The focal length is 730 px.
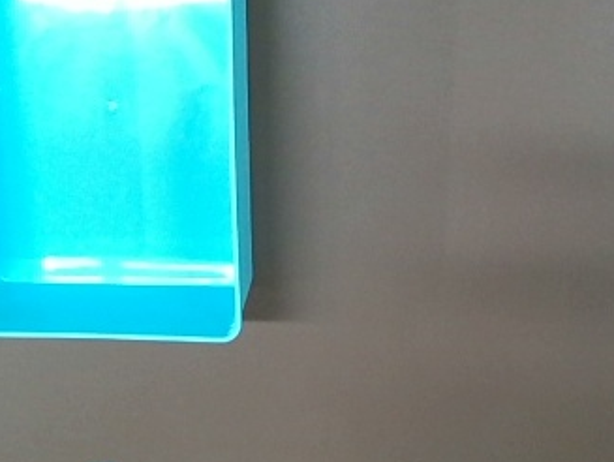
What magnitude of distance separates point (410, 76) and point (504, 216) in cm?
14.0

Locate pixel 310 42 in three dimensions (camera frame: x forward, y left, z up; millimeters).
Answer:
(580, -4, 149)

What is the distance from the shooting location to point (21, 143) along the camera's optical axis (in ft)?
2.05

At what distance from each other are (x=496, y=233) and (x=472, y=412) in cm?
16.5

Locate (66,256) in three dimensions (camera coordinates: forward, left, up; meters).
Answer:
(0.644, 0.203, -0.022)

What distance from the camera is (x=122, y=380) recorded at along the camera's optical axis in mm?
665

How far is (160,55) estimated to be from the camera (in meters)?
0.60

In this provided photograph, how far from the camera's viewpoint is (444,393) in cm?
63.7

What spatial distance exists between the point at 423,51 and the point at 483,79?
5.3 cm

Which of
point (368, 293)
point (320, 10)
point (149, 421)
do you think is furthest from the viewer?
point (149, 421)

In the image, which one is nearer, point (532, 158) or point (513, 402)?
point (532, 158)

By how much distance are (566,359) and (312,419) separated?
0.760ft

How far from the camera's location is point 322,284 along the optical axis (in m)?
0.62

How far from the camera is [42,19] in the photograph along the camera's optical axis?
1.967 ft

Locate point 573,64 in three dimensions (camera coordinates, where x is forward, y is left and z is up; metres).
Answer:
(0.562, -0.213, 0.133)

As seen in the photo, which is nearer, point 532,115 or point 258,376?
point 532,115

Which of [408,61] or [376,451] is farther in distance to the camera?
[376,451]

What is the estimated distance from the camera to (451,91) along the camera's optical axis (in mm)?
577

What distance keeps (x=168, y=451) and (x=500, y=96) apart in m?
0.43

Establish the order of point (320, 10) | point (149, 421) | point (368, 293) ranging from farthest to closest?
point (149, 421), point (368, 293), point (320, 10)

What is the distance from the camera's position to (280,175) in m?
0.61

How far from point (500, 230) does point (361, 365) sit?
16.9cm

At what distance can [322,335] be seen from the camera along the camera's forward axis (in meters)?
0.64
